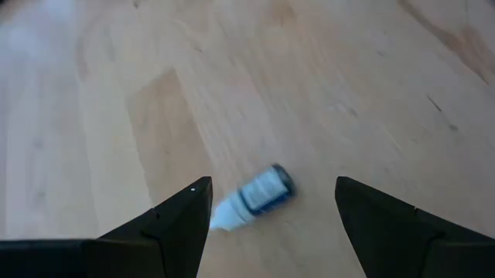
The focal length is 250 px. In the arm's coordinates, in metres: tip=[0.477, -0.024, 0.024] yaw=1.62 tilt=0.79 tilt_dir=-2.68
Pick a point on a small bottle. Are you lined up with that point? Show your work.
Small bottle: pixel (265, 193)
Where the gripper would land if lowered vertically: (279, 189)
Gap right in the picture: about -0.006 m
Gap up in the picture: about -0.002 m
Picture right, in the arm's axes = (cos(yaw), sin(yaw)) = (cos(1.62), sin(1.62)) = (-0.049, 0.999)
Picture up, in the arm's axes = (-sin(yaw), cos(yaw)) = (-0.999, -0.049)
Move = gap right * picture right + gap up * picture up = -0.006 * (-0.049, 0.999) + (-0.002) * (-0.999, -0.049) = (0.002, -0.006) m
Target = tip + move = (0.477, -0.024) + (0.002, -0.006) = (0.479, -0.030) m
Distance to move = sqrt(0.002^2 + (-0.006)^2) = 0.006 m
Lined up (within 0.02 m)? 0.006 < 0.02, so yes
